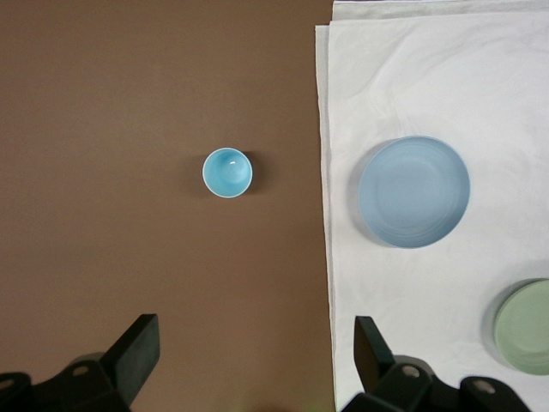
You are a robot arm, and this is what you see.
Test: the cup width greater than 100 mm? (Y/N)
N

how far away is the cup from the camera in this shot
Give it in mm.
Its depth is about 580 mm.

